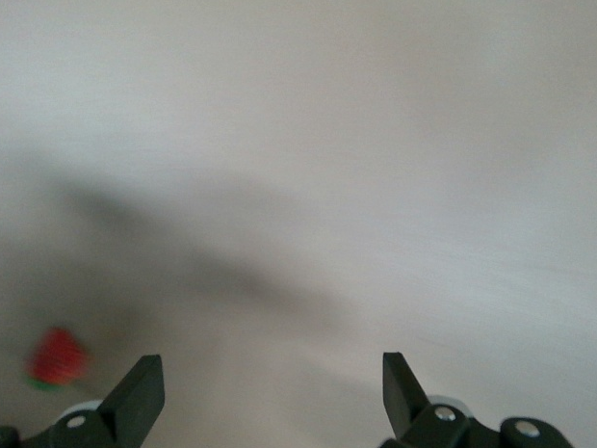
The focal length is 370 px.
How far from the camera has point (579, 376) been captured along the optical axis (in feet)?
0.78

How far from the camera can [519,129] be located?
23.9 centimetres

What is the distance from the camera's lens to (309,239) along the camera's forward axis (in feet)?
0.81

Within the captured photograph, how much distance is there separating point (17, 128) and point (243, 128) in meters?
0.16

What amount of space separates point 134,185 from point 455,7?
0.805 ft

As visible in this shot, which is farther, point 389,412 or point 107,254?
point 107,254

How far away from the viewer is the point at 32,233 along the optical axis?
260mm

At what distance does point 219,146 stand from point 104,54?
0.10 m

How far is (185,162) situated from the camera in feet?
0.83

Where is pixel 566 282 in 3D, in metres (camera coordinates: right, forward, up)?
(0.172, 0.237, -0.038)

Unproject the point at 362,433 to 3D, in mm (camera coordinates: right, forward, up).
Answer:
(42, 244, -138)

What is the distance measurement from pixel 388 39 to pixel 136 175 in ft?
0.63

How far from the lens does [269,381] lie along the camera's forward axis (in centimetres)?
24.8

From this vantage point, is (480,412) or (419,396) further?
(480,412)

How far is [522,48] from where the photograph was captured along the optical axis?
23.9cm

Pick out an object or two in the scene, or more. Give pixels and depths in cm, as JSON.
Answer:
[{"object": "strawberry", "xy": [57, 359], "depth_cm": 25.7}]

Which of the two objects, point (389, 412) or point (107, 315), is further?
point (107, 315)

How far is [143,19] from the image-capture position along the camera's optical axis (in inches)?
10.06
